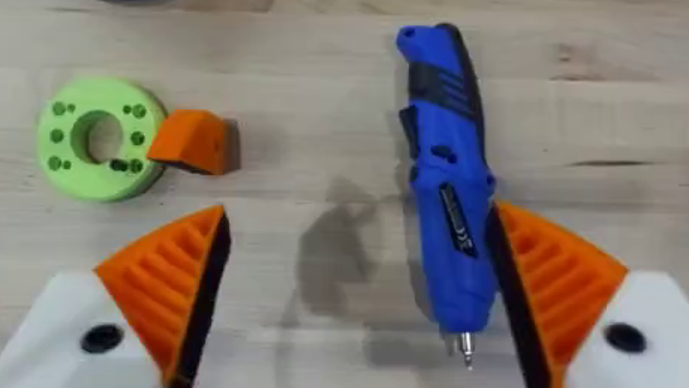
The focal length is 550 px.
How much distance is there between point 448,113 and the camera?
352mm

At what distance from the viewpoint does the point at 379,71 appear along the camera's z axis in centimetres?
39.4

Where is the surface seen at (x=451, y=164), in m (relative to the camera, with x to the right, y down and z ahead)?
(0.068, -0.019, 0.347)

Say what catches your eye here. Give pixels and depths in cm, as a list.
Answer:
- blue cylindrical screwdriver [447,199]: 34.4 cm

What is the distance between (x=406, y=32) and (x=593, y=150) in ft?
0.51

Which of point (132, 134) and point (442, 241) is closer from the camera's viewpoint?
point (442, 241)

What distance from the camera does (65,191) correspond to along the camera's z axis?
40.1 centimetres

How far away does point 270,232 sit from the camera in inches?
15.42

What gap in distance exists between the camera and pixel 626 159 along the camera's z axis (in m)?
0.38

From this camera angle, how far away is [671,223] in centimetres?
37.6

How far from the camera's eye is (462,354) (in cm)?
38.1

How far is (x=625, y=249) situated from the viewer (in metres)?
0.38

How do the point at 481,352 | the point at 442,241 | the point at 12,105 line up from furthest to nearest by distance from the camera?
1. the point at 12,105
2. the point at 481,352
3. the point at 442,241

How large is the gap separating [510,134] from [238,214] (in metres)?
0.20

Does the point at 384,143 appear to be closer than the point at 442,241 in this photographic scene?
No

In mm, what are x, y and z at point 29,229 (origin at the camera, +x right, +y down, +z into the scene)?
(-230, 26, 402)

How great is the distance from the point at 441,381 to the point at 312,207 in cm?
15.0

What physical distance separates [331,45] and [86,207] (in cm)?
21.4
